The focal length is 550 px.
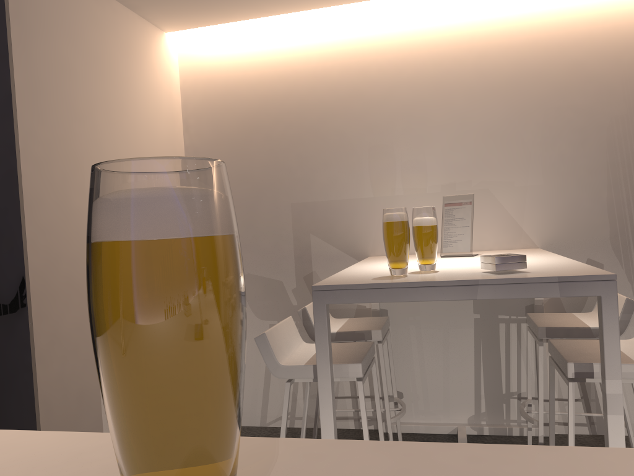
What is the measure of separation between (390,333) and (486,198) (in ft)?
3.23

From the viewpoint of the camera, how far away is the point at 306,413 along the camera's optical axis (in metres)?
2.63

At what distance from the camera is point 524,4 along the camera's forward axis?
317cm

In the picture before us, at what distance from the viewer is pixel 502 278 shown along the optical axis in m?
1.82

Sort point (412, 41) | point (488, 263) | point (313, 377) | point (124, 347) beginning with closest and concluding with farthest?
point (124, 347) → point (488, 263) → point (313, 377) → point (412, 41)

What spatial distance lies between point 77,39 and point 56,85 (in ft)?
1.05

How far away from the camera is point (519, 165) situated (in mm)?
3205

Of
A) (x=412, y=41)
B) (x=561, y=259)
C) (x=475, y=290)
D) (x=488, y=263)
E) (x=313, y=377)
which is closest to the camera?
(x=475, y=290)

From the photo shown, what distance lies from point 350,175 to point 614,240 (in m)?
1.56

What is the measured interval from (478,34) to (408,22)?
424 mm

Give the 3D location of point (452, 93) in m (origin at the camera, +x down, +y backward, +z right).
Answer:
(-0.86, -3.28, 0.81)

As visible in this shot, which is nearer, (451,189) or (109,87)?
(109,87)

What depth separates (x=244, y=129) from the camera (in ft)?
11.8

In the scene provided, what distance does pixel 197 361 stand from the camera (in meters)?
0.34

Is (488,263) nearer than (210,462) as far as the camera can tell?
No

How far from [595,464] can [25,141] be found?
95.3 inches

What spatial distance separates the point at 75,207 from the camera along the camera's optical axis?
8.44 ft

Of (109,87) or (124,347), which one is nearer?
(124,347)

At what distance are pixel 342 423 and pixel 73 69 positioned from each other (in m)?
2.54

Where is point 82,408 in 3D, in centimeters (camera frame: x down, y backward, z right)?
(79, -254, -109)

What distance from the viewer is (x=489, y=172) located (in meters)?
3.25

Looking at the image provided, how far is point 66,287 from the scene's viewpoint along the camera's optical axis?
2.49m

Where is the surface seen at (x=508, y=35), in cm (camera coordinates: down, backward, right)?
(-118, -319, 111)
